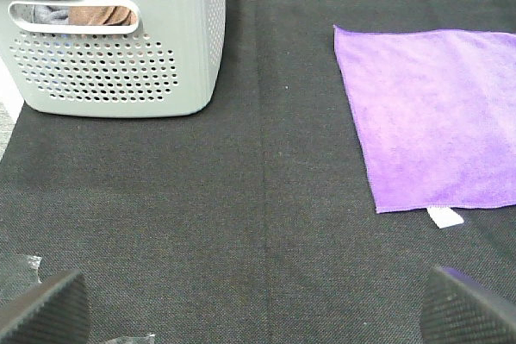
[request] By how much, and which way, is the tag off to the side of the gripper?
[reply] 0.183 meters to the right
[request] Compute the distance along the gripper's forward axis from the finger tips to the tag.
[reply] 0.263 meters
